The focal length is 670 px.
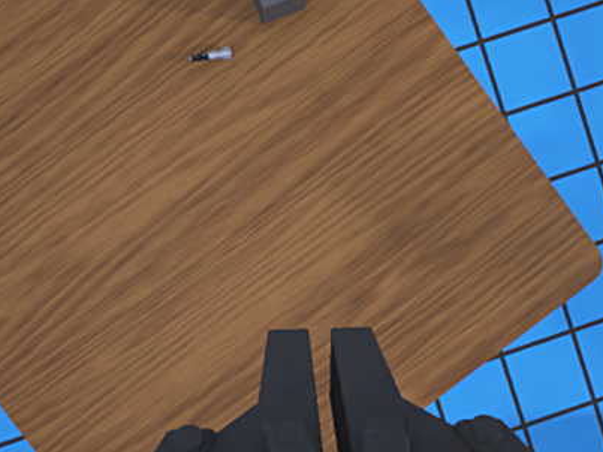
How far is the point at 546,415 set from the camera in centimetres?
44.7

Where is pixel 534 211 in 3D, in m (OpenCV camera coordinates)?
(0.152, -0.009, 0.438)

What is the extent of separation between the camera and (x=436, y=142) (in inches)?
16.97

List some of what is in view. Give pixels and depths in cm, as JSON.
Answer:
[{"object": "bolt", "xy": [213, 56], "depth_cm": 41.1}]

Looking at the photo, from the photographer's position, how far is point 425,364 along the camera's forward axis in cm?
43.9

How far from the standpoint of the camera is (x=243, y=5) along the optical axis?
417 mm

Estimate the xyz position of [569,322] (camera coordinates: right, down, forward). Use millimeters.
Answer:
(176, 63, 445)

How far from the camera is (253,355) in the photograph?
16.98 inches

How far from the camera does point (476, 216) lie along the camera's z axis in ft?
1.430

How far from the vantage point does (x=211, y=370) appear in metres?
0.430

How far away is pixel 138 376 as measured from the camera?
0.427m
